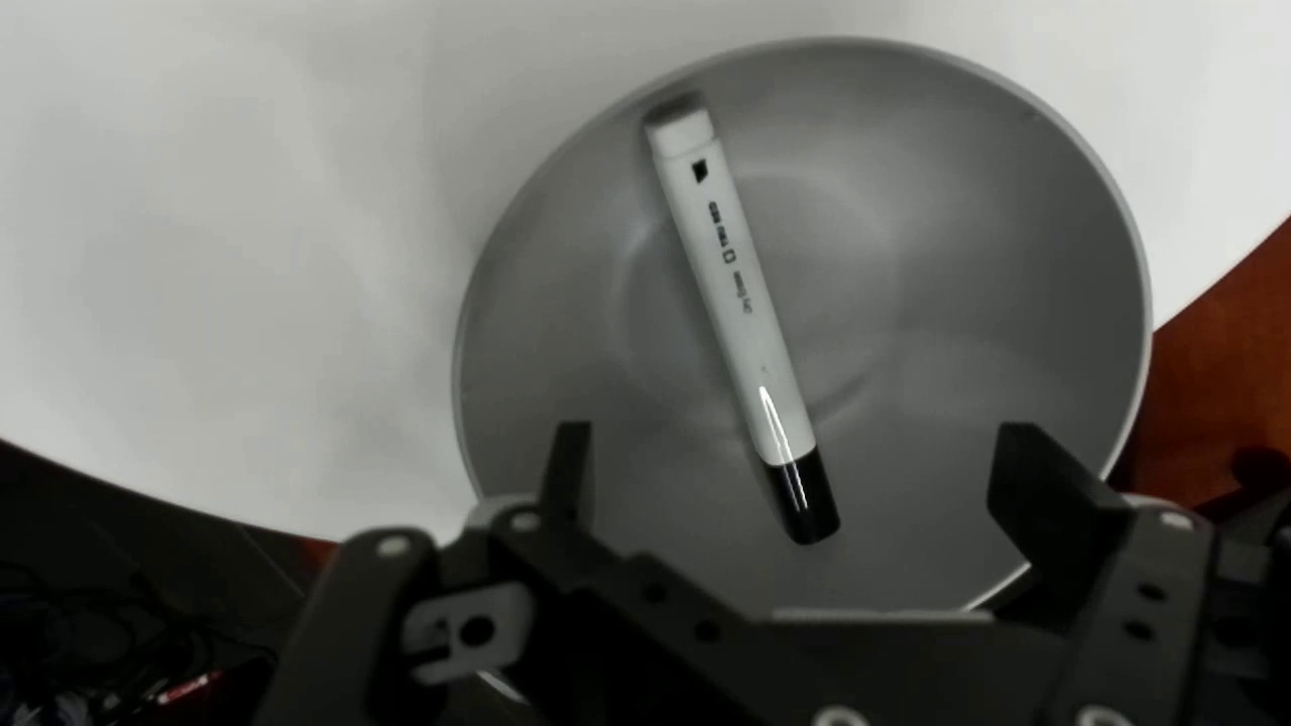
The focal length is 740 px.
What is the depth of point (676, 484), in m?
0.235
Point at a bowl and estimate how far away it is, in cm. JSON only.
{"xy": [943, 225], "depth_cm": 21.4}
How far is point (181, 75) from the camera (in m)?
0.200
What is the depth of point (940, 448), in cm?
22.7
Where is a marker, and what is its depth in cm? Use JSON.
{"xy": [692, 169], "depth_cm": 16.6}
